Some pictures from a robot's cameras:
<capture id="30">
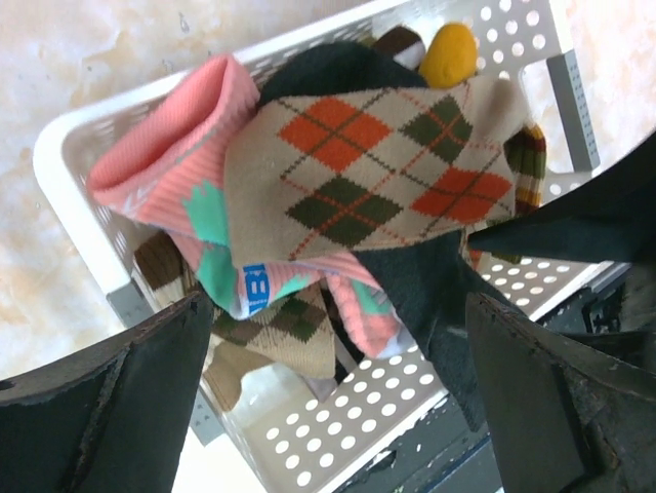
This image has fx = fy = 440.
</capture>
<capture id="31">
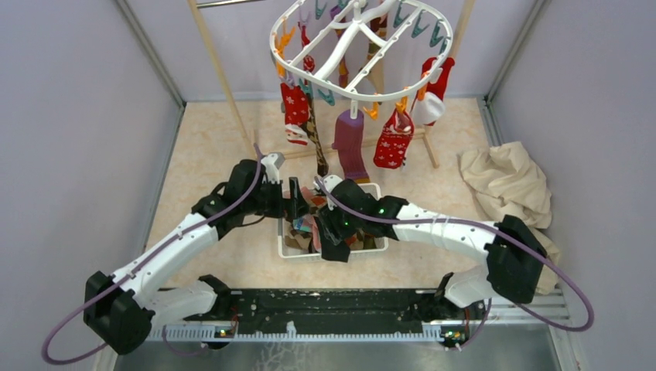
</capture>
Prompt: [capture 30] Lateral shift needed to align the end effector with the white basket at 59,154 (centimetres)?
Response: left: 9.9

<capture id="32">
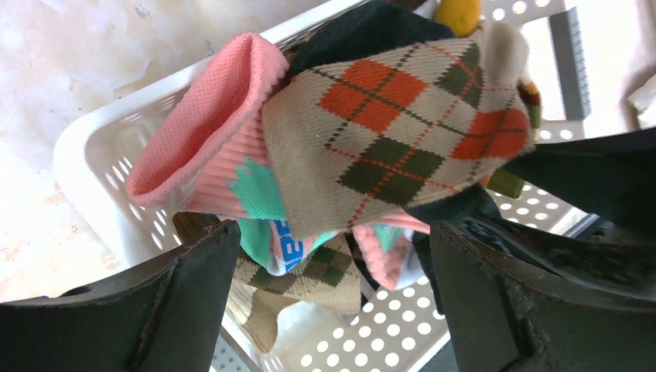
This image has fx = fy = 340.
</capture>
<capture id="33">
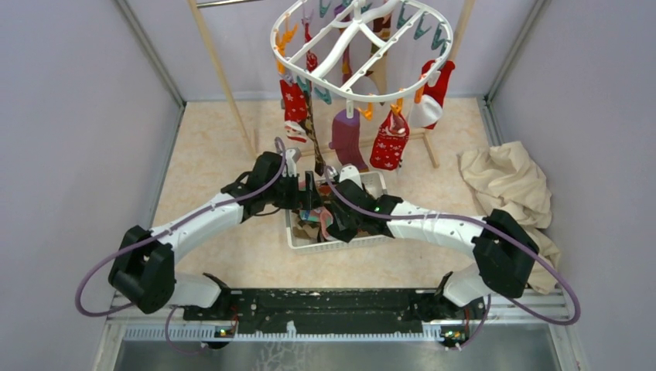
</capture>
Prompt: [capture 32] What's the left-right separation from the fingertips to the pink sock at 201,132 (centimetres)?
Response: left: 5.9

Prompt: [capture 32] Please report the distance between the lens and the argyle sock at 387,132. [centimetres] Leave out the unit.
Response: 15.6

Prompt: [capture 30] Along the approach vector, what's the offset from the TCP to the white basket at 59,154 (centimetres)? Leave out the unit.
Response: 4.5

